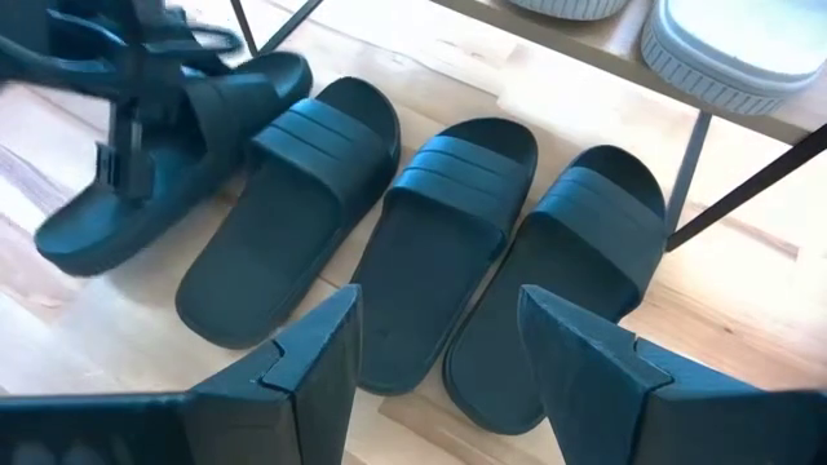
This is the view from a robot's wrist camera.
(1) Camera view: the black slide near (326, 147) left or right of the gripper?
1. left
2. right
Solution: 1
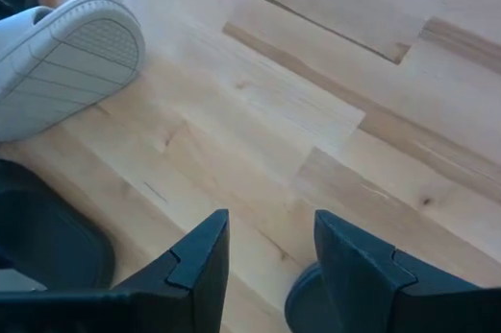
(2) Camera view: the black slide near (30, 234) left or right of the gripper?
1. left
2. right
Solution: 1
